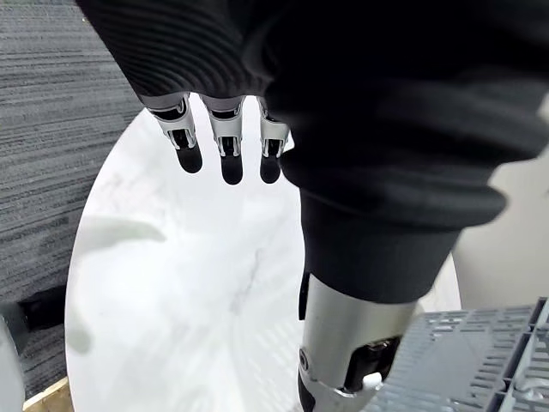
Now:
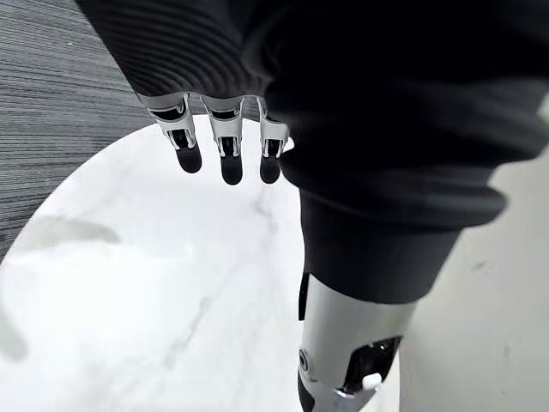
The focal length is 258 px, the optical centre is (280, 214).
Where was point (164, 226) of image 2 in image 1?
[210, 184]
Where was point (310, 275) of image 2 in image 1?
on the gripper
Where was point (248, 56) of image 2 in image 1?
on the gripper
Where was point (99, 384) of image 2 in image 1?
[179, 328]
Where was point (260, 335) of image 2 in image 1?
hidden
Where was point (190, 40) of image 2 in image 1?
on the gripper
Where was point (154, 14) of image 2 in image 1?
on the gripper
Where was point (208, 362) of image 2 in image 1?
[270, 307]
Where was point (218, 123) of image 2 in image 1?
on the gripper
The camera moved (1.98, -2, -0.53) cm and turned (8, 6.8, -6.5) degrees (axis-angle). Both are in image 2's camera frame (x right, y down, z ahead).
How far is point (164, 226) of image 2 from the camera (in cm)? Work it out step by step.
Same point in image 1: (210, 184)
Lens distortion: small
With the camera's turn undone = (210, 184) rotated by (-8, -6.8, 6.5) degrees = (179, 210)
Shift in y = 210 - 226 = -16 px
Pixels from centre = 210 - 214 = -4 px
Depth = (focal length * move down - pixels from centre * move ahead) / shift = (258 * (-2) - (-4) * (-0.53)) / (-16) = (-516 - 2.12) / (-16) = -518.12 / (-16) = 32.4 cm
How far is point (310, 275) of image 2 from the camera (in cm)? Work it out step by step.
Same point in image 1: it moves with the camera, so can't triangulate
Depth ~ 7.1 cm
